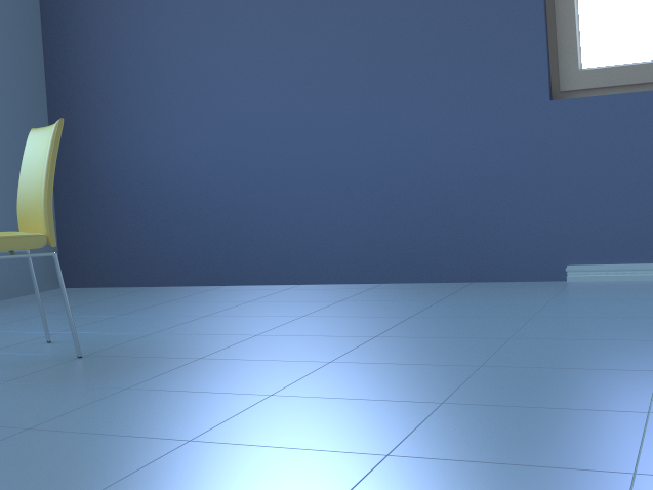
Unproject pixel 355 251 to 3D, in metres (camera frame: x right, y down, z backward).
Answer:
(0.12, 0.03, -3.99)

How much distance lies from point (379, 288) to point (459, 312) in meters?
0.78

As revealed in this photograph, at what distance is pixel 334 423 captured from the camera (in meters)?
1.78

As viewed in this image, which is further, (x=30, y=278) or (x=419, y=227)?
(x=30, y=278)

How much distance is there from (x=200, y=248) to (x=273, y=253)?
1.26 ft

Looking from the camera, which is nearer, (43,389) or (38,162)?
(43,389)

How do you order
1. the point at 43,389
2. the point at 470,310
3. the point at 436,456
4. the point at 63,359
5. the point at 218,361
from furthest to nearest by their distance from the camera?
the point at 470,310 → the point at 63,359 → the point at 218,361 → the point at 43,389 → the point at 436,456

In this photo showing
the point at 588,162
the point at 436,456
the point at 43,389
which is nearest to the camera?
the point at 436,456

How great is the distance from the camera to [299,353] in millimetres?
2509

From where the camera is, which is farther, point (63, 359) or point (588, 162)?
point (588, 162)

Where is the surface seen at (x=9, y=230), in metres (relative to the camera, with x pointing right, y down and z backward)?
(-1.52, -0.07, -4.28)

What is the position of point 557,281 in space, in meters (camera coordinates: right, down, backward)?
(0.91, 0.14, -3.68)

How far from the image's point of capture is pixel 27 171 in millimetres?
2798

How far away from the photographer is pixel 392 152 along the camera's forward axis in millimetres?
3880

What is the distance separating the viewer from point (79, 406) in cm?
204

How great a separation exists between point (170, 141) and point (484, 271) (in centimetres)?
159

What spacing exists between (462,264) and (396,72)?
2.80 feet

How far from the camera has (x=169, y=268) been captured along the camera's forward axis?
14.3ft

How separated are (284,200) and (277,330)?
1.28 m

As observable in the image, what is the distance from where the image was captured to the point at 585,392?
6.29ft

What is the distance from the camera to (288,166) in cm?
407

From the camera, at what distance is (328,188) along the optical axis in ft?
13.1

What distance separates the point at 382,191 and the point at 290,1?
94cm
